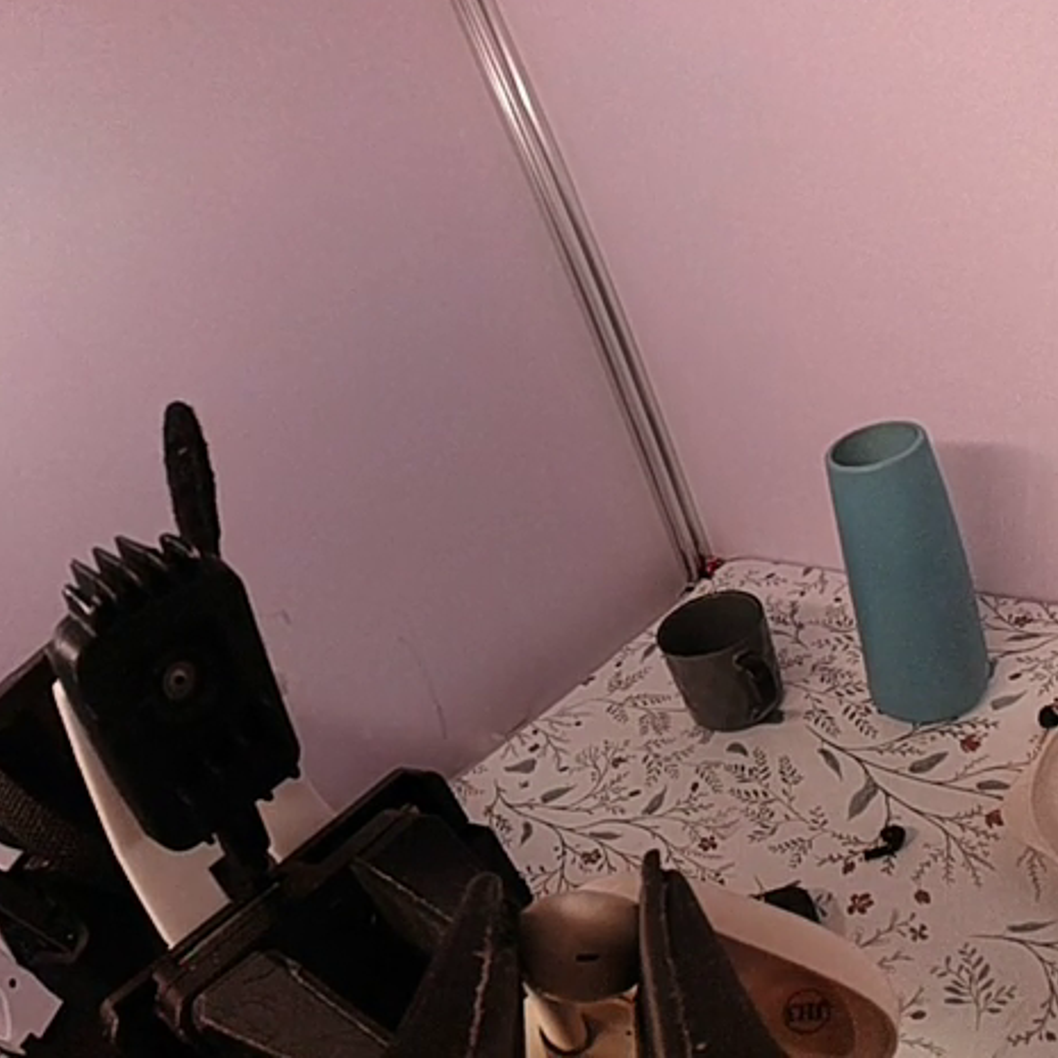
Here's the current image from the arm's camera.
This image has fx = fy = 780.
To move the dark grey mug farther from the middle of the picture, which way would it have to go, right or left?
Right
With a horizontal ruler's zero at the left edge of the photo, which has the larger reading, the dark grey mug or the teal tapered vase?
The teal tapered vase
